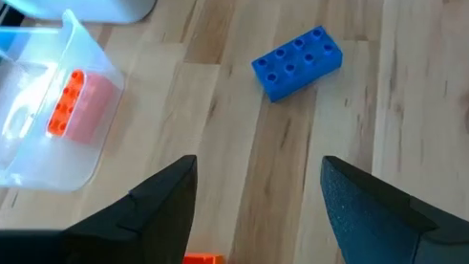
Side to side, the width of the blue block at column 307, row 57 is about 3.5 cm.
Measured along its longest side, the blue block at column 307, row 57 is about 6.3 cm.
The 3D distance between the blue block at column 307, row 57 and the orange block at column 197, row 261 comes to 16.5 cm.
